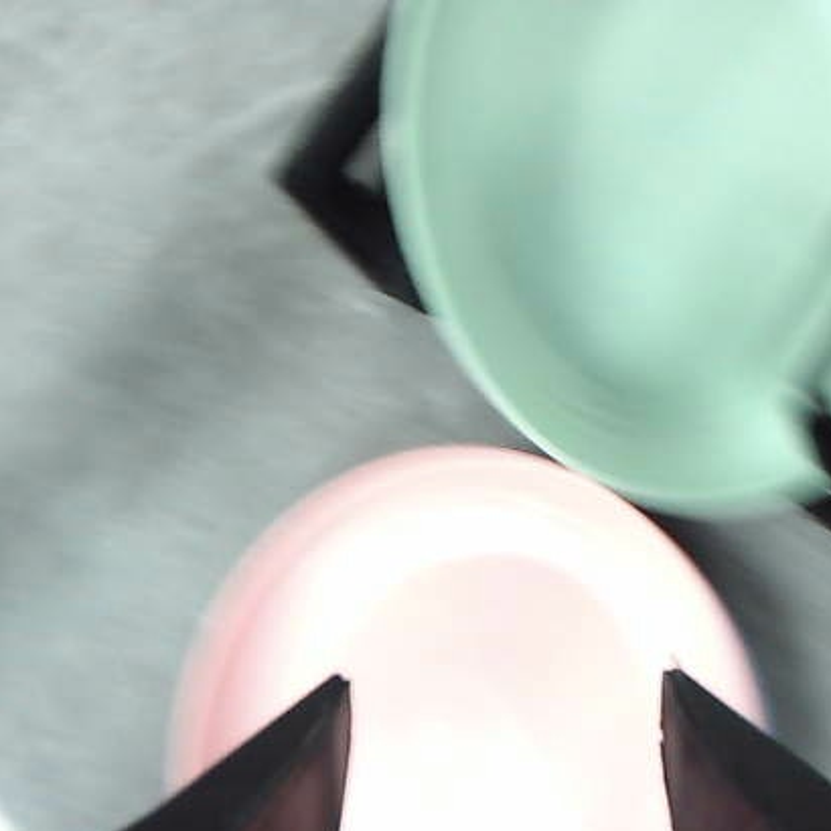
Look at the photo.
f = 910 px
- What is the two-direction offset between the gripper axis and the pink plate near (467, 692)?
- left by 1.3 cm, down by 11.7 cm
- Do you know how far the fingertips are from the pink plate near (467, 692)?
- 21.1 cm
